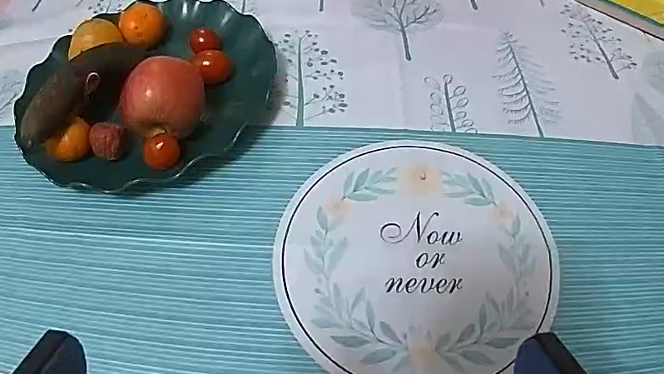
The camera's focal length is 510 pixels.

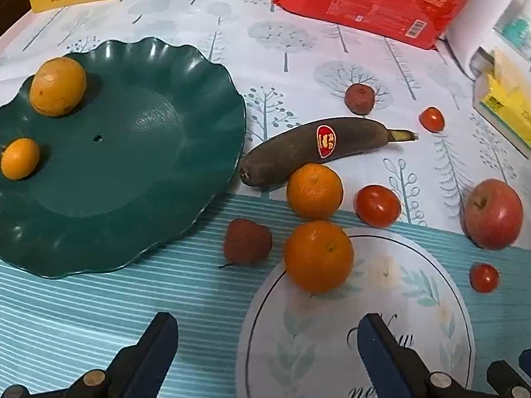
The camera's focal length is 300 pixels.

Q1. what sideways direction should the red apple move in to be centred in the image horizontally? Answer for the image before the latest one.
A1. right

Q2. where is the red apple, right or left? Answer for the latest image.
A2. right

